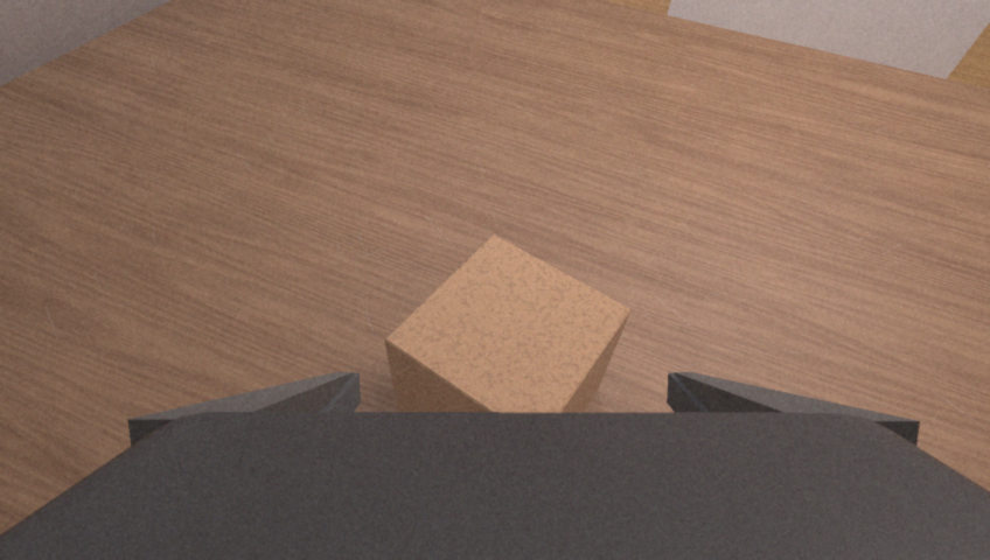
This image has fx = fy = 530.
pre-approach gripper alignment for point [522, 254]:
0.6 centimeters right / 2.5 centimeters up.
point [932, 393] left-right offset from the fingertips:
26.5 centimeters right.
in-plane offset from the gripper axis to point [353, 212]:
12.0 centimeters left / 4.1 centimeters up.
EE-frame vertical error point [932, 393]:
6.8 centimeters down.
the box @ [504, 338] forward offset from the gripper tips along the gripper's axis:
8.6 centimeters.
point [932, 393] along-axis offset from the fingertips:
17.3 centimeters.
distance from camera to point [353, 212]:
41.1 centimeters.
point [522, 254] along-axis offset from the fingertips:
12.6 centimeters.
